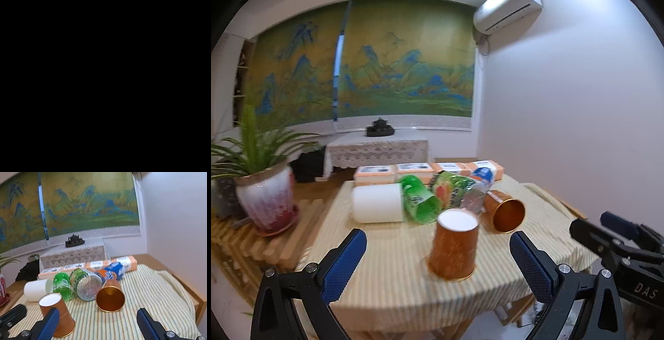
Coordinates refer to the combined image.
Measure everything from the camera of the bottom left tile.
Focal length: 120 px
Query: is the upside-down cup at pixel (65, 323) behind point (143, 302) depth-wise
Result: No.
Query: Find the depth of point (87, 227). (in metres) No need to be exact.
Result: Looks like 1.86 m.
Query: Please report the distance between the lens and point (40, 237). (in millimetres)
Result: 1831 mm or so.
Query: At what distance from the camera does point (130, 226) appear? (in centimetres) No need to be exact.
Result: I'd estimate 188 cm.
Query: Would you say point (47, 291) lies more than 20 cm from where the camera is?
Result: Yes.
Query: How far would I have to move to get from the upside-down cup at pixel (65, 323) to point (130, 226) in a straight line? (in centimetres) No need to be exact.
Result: That's roughly 185 cm.
